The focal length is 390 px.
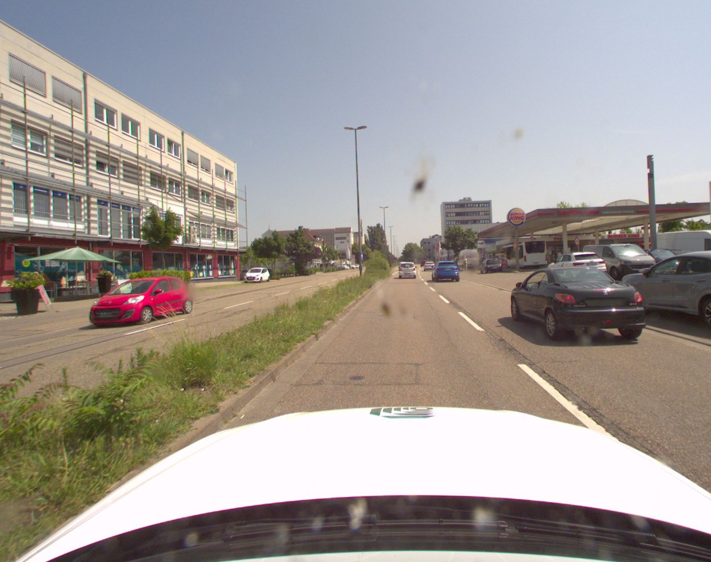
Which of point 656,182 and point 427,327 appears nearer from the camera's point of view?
point 427,327

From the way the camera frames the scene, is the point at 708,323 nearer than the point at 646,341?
No

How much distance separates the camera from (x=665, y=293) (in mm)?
8166

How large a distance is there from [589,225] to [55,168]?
5408 centimetres

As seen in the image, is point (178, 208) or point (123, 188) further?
point (178, 208)

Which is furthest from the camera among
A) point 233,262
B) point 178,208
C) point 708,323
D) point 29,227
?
point 233,262

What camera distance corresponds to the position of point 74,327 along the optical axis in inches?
545

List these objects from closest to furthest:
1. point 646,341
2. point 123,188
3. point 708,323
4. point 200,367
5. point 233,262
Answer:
point 200,367 → point 646,341 → point 708,323 → point 123,188 → point 233,262

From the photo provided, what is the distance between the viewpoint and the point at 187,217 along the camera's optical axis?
37772 mm

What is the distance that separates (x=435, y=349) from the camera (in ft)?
22.4

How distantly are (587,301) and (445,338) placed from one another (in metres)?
2.84

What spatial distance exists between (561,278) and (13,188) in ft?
87.6

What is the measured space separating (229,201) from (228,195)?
284 cm

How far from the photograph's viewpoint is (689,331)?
7.10 meters

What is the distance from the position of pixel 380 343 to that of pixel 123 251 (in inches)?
1102

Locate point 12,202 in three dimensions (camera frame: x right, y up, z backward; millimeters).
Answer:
(-17446, 4039, -21846)

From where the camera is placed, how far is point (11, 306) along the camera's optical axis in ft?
63.0

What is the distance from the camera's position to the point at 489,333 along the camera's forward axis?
806 cm

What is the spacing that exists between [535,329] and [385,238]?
54.0 metres

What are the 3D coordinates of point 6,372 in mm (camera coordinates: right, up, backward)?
(-5884, -1524, -7410)

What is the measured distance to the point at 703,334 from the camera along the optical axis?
6.78 metres

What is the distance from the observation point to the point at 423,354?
21.6 feet

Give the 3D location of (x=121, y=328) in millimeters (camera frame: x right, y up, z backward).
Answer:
(-6945, -1382, -12605)
